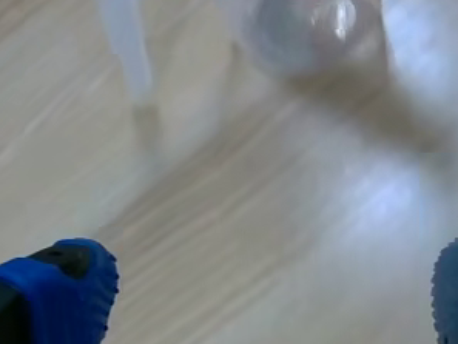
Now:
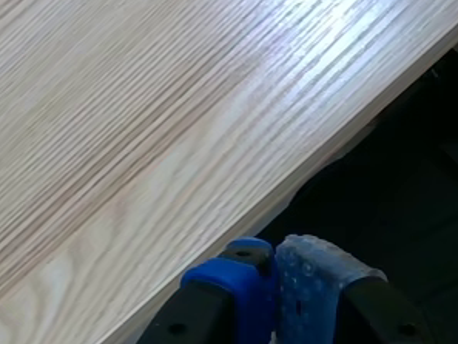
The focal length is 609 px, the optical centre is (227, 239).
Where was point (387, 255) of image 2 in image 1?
out of view
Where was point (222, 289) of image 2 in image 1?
on the gripper
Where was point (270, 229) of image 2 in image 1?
out of view
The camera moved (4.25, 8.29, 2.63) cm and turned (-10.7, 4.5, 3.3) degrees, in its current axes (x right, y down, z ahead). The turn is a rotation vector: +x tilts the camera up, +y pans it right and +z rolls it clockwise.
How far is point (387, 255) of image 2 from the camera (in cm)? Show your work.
Match in image 1: out of view, so can't triangulate
Depth ≈ 41.0 cm
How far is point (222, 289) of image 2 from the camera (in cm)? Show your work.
Match in image 1: it moves with the camera, so can't triangulate
Depth ≈ 10.0 cm
